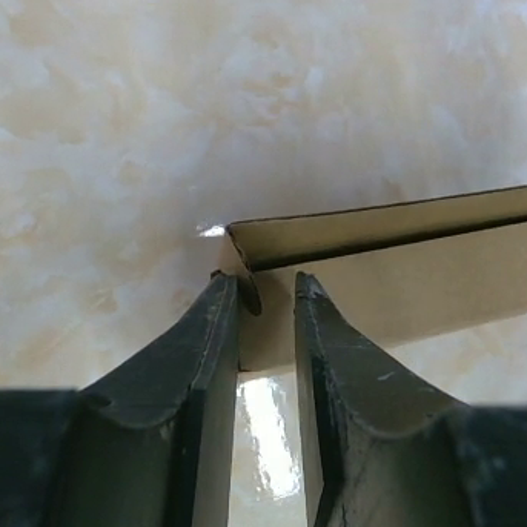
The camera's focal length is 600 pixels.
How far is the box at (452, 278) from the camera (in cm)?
17.7
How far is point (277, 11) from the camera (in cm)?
26.1
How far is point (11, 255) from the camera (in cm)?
21.0
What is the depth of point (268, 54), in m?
0.257
